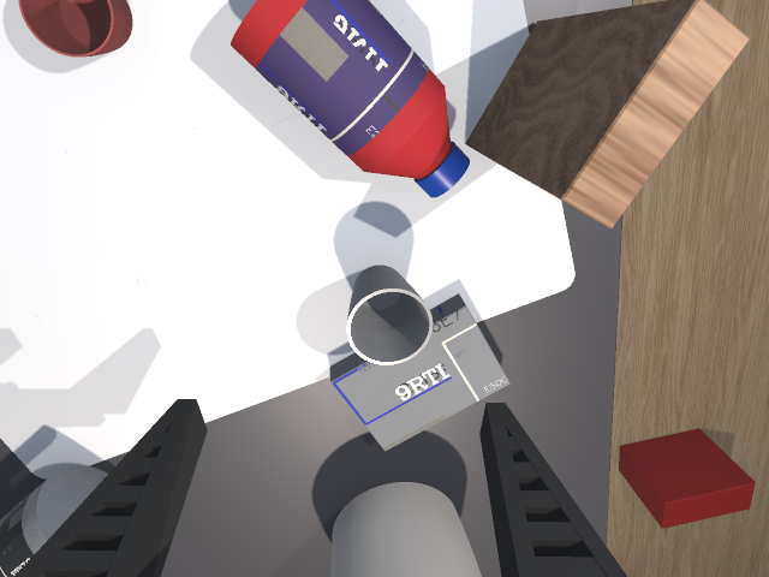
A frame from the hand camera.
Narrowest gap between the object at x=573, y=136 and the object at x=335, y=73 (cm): 0.7
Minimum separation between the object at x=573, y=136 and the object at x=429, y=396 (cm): 9.0
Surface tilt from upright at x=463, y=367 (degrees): 90
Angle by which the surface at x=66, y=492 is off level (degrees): 90
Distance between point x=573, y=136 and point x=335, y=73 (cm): 10.7
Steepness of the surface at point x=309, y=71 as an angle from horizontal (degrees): 24
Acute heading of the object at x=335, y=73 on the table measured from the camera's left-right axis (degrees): 45
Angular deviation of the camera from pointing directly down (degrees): 26
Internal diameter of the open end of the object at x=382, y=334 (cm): 4.6
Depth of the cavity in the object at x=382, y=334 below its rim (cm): 5.4
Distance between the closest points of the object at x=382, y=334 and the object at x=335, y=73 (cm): 5.2
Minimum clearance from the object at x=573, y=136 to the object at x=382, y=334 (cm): 8.3
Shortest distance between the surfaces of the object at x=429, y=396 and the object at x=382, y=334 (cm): 1.3
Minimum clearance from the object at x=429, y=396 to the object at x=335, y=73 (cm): 8.3
